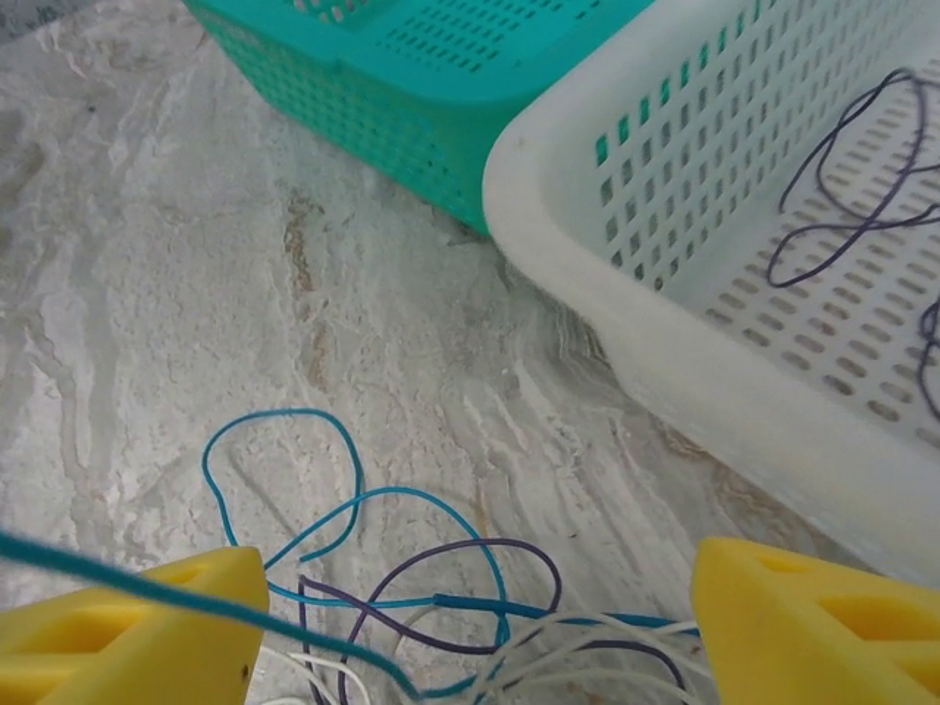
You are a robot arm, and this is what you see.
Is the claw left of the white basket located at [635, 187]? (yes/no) Yes
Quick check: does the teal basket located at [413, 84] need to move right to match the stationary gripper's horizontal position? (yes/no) Yes
